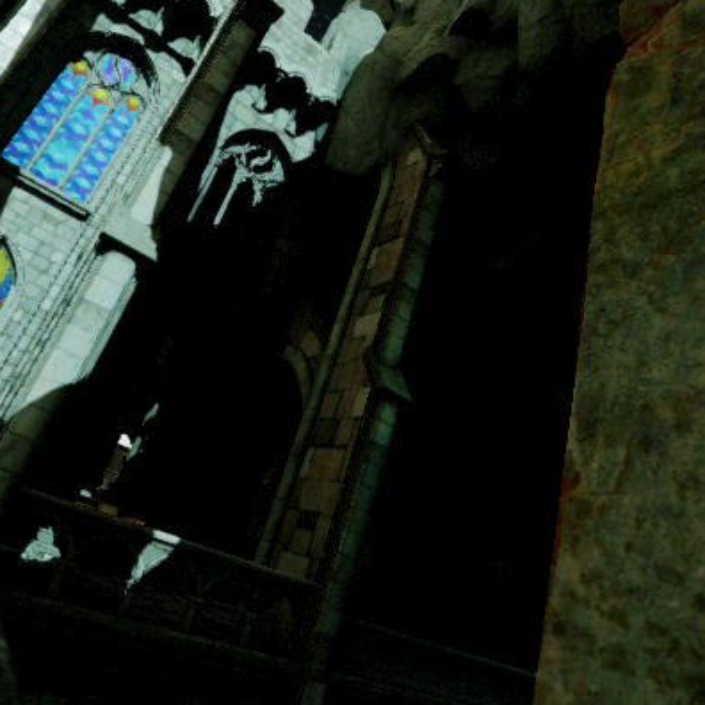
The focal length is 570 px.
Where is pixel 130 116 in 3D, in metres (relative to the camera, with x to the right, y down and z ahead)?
(-8.43, -9.03, 20.72)

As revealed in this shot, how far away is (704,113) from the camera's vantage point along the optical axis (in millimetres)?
931

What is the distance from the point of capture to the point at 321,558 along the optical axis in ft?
34.9

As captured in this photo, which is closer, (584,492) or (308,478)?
(584,492)

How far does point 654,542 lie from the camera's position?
73 cm

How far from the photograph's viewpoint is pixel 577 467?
85 cm

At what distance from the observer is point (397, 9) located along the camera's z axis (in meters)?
20.1

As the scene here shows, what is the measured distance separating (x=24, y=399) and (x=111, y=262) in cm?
235

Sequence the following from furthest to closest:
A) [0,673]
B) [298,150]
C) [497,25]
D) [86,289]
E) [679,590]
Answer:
[298,150], [497,25], [86,289], [0,673], [679,590]

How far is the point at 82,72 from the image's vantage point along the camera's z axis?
1548 centimetres

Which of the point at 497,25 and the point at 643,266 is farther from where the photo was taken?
the point at 497,25

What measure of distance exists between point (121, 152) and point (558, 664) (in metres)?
17.2

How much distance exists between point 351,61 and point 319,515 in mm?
14809

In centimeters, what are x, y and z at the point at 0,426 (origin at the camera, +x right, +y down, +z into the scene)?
(-482, 97, 788)

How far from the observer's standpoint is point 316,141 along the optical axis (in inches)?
728

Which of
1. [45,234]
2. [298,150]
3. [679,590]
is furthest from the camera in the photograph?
[298,150]

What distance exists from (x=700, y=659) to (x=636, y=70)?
1.02 m

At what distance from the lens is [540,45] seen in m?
11.9

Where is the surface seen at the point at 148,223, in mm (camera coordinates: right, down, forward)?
(-3536, -2277, 9640)

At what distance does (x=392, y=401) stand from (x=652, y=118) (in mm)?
10849

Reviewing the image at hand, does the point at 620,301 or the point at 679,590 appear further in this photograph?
the point at 620,301

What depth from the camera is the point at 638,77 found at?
3.57ft

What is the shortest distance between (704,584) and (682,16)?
102 centimetres
